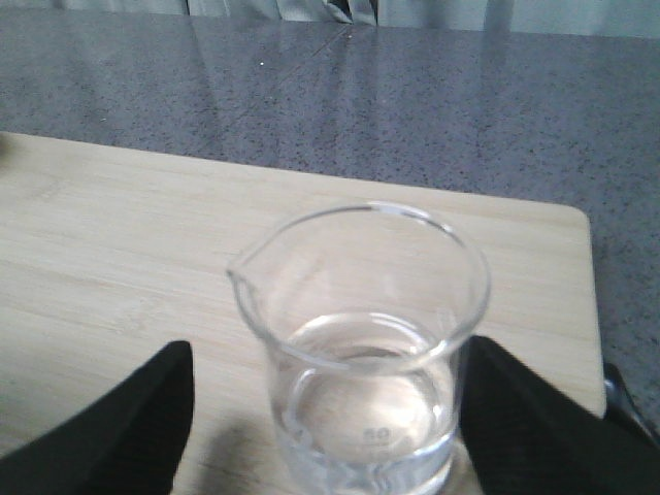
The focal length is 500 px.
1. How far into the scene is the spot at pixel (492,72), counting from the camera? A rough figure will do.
That's 40 cm.
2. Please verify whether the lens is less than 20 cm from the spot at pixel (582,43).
no
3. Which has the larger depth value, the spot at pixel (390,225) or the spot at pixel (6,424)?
I think the spot at pixel (390,225).
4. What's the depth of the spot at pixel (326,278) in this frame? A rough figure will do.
It's roughly 17 cm from the lens.
